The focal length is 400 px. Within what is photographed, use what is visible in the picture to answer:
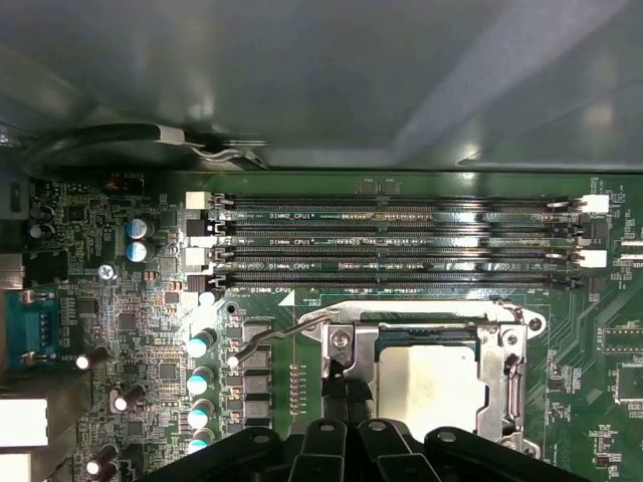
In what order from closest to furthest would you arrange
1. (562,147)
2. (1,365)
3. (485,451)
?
(485,451)
(562,147)
(1,365)

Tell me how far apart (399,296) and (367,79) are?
0.108 metres

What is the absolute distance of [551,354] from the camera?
170mm

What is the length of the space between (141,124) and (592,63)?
0.346ft

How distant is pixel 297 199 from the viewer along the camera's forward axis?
163 millimetres

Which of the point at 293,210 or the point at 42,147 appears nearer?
the point at 42,147

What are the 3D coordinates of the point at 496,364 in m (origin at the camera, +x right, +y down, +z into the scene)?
(0.072, 0.049, 0.163)

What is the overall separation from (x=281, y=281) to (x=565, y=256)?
11.5 cm

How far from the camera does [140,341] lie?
0.166 metres

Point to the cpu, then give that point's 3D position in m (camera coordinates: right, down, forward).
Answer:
[427,388], at (0.043, 0.058, 0.161)

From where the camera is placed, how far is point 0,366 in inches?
5.85

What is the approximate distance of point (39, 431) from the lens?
0.137 metres

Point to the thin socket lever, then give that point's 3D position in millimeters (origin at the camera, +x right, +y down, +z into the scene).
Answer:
(262, 337), at (-24, 38, 163)

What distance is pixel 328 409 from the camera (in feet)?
0.471

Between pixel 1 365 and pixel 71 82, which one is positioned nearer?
pixel 71 82

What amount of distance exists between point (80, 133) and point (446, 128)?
9.6cm

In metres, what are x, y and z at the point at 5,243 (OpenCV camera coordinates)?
(-0.116, -0.001, 0.144)

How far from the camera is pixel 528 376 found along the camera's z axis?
17.1 centimetres

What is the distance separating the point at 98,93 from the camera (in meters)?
0.086
